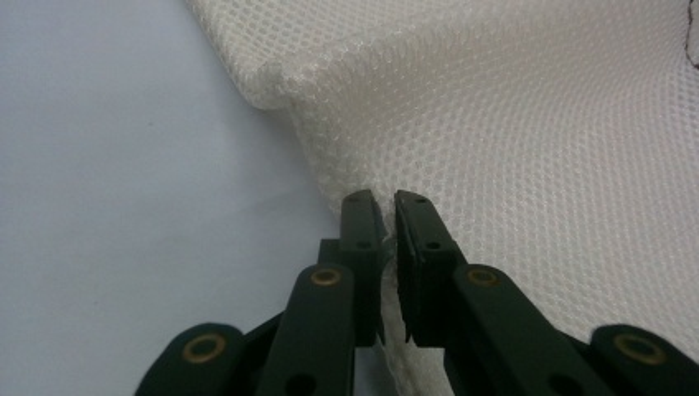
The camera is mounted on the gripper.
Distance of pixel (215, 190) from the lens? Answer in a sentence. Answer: Looking through the camera, pixel (215, 190) is about 12.5cm away.
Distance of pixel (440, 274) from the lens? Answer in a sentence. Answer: Looking through the camera, pixel (440, 274) is about 7.5cm away.
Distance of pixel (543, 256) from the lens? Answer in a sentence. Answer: Looking through the camera, pixel (543, 256) is about 13.6cm away.
